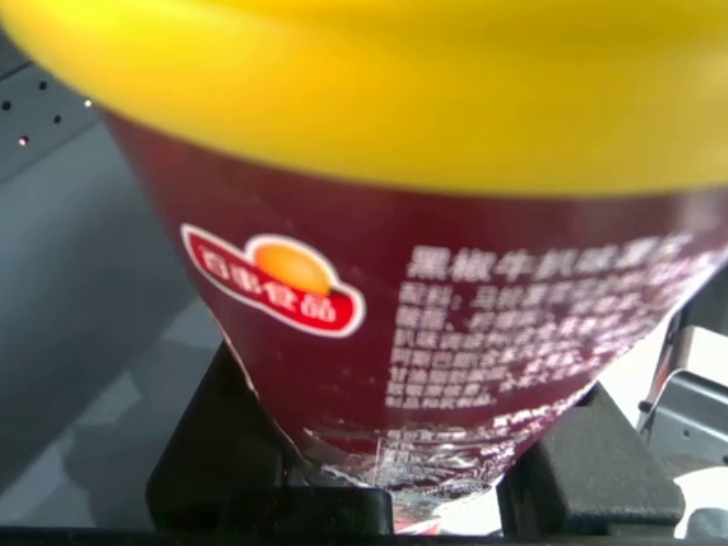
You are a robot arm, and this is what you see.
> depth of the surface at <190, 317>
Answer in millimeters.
244
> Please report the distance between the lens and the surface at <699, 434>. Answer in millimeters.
396
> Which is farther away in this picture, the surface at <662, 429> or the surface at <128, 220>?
surface at <662, 429>
